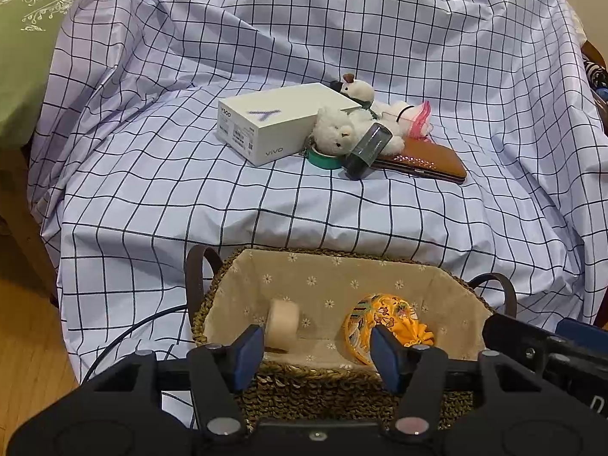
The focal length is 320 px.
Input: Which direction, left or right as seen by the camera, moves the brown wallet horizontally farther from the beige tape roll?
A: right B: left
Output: A: right
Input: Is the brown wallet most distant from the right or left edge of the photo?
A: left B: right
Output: A: left
